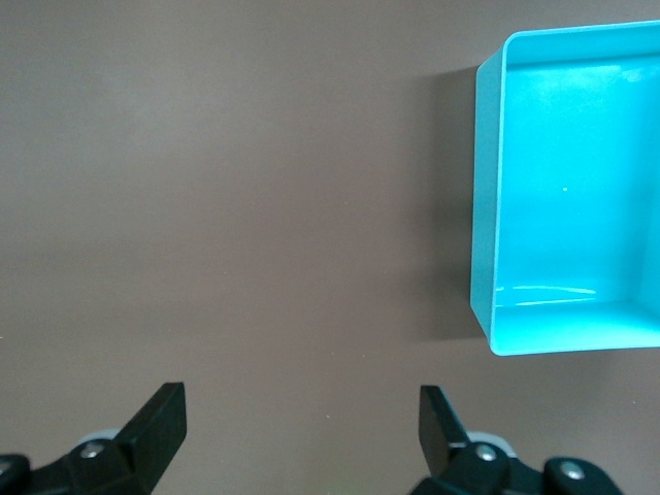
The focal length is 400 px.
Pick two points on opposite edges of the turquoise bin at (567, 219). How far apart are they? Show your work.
Real span ≈ 32.0 cm
Opposite edges: (565, 29), (565, 351)
Span in pixels = 351 - 29 = 322 px
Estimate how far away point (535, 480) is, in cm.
10.0
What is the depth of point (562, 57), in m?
0.437
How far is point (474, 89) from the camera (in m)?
0.455
